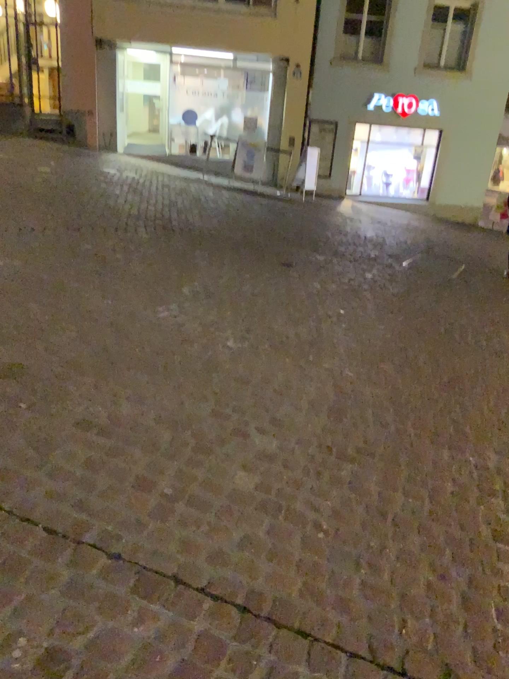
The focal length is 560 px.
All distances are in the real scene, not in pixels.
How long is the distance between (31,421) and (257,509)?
39.9 inches

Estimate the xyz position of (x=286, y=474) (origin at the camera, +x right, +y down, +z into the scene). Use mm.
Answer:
(132, 574, 2258)

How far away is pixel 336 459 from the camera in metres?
2.43

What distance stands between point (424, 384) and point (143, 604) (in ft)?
7.57

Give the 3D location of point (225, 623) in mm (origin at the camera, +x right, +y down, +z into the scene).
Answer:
(-77, 793, 1528)

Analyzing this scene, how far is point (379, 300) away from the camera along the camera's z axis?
194 inches

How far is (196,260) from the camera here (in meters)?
4.89

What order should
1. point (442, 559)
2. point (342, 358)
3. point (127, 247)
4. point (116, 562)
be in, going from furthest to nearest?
point (127, 247)
point (342, 358)
point (442, 559)
point (116, 562)

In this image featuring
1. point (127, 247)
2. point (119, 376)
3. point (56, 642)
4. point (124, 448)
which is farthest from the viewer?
point (127, 247)

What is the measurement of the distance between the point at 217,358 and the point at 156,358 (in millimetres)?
353

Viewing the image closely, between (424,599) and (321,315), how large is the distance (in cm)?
272

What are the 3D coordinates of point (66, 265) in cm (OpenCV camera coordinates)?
(-139, -50, 417)

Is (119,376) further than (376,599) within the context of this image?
Yes

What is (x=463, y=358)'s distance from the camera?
3926 mm

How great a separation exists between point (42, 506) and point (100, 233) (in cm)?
343

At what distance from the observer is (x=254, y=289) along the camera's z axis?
4602 millimetres

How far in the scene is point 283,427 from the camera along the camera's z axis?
261cm

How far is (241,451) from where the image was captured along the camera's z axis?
93.2 inches

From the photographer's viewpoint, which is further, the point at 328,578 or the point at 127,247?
the point at 127,247

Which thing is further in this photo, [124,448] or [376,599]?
[124,448]

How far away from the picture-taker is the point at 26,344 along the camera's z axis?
302 cm

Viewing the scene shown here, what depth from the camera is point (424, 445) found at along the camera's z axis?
2.67m

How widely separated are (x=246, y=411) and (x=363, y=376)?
94 centimetres
